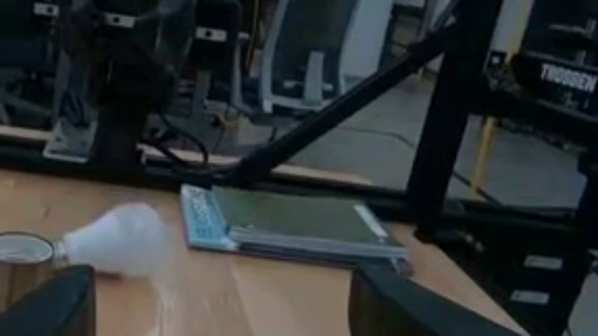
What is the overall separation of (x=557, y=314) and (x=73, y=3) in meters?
0.670

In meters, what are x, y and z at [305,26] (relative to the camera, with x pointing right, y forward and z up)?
(0.011, 2.683, 0.550)

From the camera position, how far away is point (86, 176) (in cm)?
71.3

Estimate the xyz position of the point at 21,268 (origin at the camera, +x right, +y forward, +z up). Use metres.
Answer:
(-0.150, 0.345, -0.054)

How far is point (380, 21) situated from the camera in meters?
4.766

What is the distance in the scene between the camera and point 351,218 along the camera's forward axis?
74.1cm

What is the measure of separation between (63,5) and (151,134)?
0.717 ft

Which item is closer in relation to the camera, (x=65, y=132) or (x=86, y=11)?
(x=86, y=11)

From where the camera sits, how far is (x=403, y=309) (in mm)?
91

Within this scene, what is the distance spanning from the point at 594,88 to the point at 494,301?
0.312 m

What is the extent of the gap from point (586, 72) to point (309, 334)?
50.6cm

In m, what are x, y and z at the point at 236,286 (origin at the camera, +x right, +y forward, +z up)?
(-0.053, 0.557, -0.098)

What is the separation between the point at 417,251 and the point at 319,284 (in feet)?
0.553

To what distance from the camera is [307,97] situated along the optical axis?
2.823 meters

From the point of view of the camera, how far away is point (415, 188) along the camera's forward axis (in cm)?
81.7

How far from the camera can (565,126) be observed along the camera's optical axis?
84.8 cm

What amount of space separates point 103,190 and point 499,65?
0.541m

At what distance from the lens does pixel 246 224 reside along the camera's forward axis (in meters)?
0.651

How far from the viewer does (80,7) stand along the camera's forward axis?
1.785 ft
